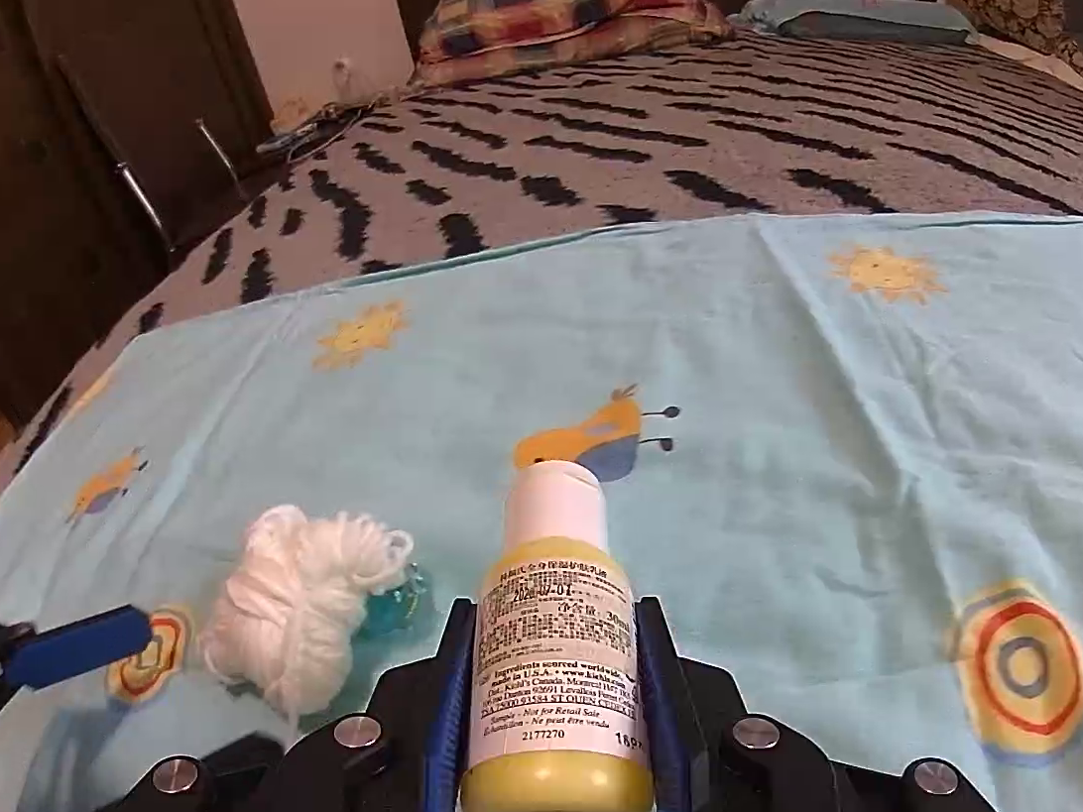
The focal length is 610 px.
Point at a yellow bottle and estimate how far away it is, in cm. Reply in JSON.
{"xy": [558, 763], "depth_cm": 7.8}
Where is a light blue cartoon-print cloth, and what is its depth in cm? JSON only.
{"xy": [994, 495], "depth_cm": 15.3}
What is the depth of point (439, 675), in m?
0.092
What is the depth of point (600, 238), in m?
0.350
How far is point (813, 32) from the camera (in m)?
0.935
